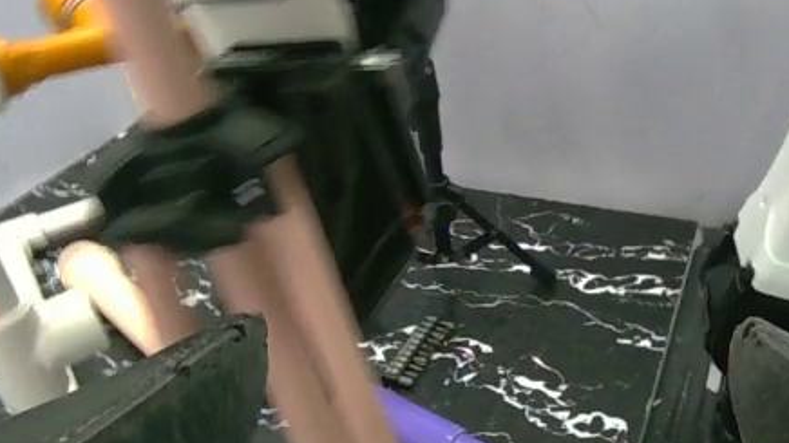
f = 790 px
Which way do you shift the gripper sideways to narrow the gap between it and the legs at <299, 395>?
left
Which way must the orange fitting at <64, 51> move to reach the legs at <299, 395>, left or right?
right
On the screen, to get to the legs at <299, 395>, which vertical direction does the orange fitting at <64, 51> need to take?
down
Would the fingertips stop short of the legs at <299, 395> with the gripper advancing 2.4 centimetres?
yes
